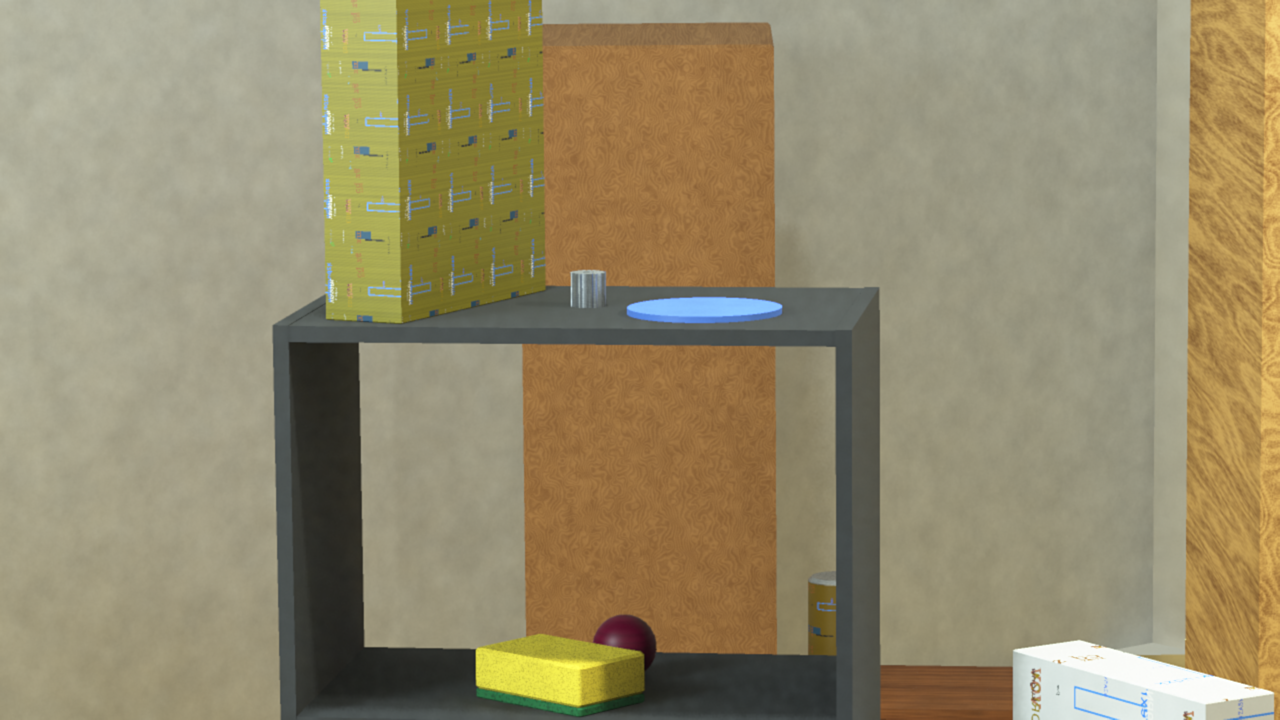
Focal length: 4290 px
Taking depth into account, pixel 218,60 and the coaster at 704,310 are 3.4 m apart.
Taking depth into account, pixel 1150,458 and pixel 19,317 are 2.3 m apart.
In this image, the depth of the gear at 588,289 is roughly 2.8 m.
